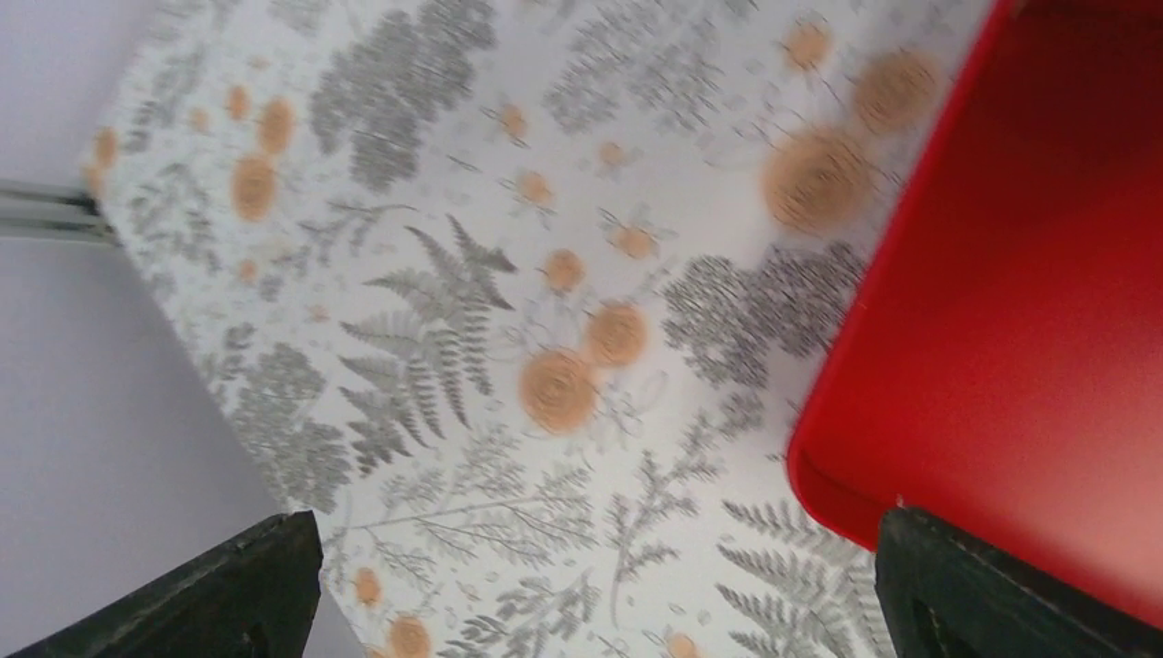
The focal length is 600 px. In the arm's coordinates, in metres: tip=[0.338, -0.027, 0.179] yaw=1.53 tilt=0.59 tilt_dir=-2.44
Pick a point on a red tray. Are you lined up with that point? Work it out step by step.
Red tray: pixel (982, 418)
Where the gripper would land: (760, 402)
Error right in the image ≈ 0.079 m
Error up in the image ≈ -0.002 m
Image right, in the arm's axes = (cos(yaw), sin(yaw)) = (cos(1.53), sin(1.53)) = (0.041, 0.999)
Image up, in the arm's axes = (-sin(yaw), cos(yaw)) = (-0.999, 0.041)
Move = error right × image right + error up × image up = 0.079 × (0.041, 0.999) + (-0.002) × (-0.999, 0.041) = (0.005, 0.079) m
New position = tip + move = (0.338, -0.027) + (0.005, 0.079) = (0.343, 0.052) m
Length of the move = √(0.005² + 0.079²) = 0.079 m
Lined up (within 0.02 m)? 0.079 ≥ 0.02, so no
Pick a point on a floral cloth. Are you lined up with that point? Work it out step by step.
Floral cloth: pixel (498, 220)
Where the gripper would land: (760, 402)
Error right in the image ≈ -0.124 m
Error up in the image ≈ 0.086 m
Image right, in the arm's axes = (cos(yaw), sin(yaw)) = (cos(1.53), sin(1.53)) = (0.041, 0.999)
Image up, in the arm's axes = (-sin(yaw), cos(yaw)) = (-0.999, 0.041)
Move = error right × image right + error up × image up = -0.124 × (0.041, 0.999) + 0.086 × (-0.999, 0.041) = (-0.091, -0.120) m
New position = tip + move = (0.338, -0.027) + (-0.091, -0.120) = (0.247, -0.147) m
Length of the move = √((-0.091)² + (-0.120)²) = 0.151 m
Lined up (within 0.02 m)? 0.151 ≥ 0.02, so no
